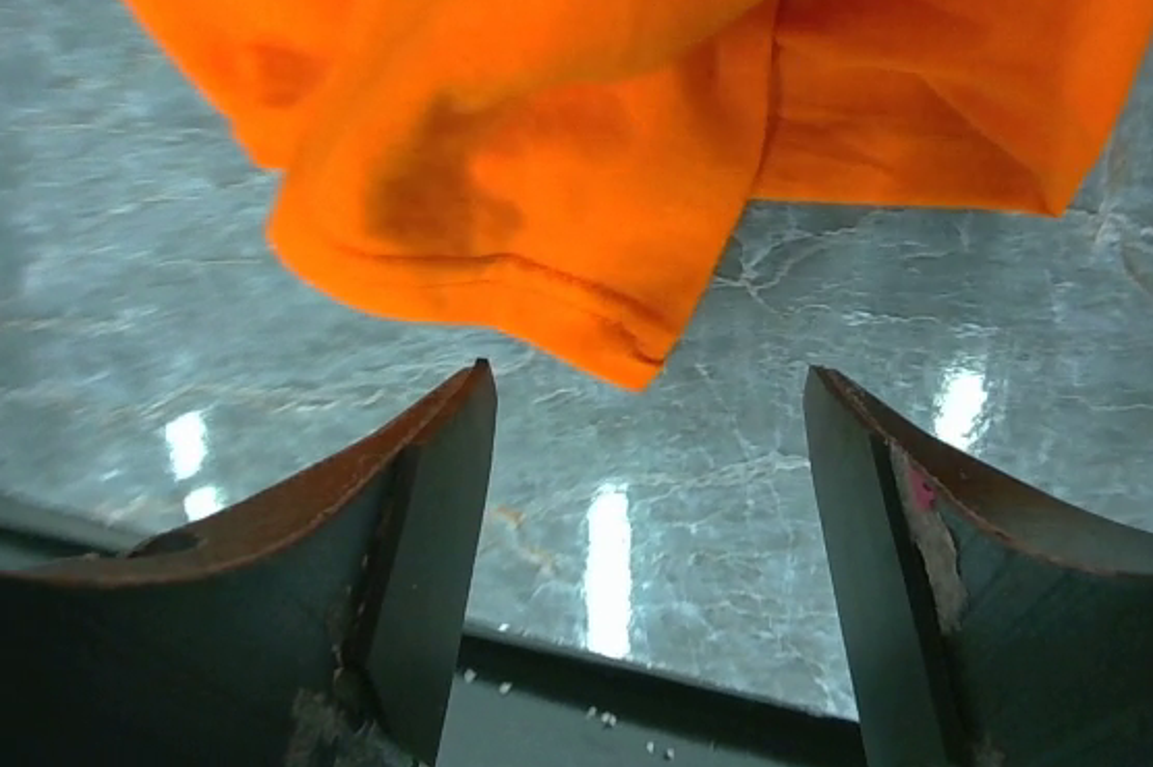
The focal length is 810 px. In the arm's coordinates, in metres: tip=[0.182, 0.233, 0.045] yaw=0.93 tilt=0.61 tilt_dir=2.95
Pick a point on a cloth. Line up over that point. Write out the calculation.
Cloth: at (527, 21)
Spot straight below the gripper: (690, 325)
Error right in the picture ≈ -0.011 m
Error up in the picture ≈ 0.064 m
Picture right, in the arm's axes = (cos(yaw), sin(yaw)) = (cos(0.93), sin(0.93)) = (0.598, 0.802)
Picture up, in the arm's axes = (-sin(yaw), cos(yaw)) = (-0.802, 0.598)
Move = error right × picture right + error up × picture up = -0.011 × (0.598, 0.802) + 0.064 × (-0.802, 0.598) = (-0.058, 0.029) m
Goal = tip + move = (0.182, 0.233) + (-0.058, 0.029) = (0.124, 0.262) m
Distance to move = √((-0.058)² + 0.029²) = 0.065 m
Lined up before the move (within 0.02 m)? 0.065 ≥ 0.02, so no
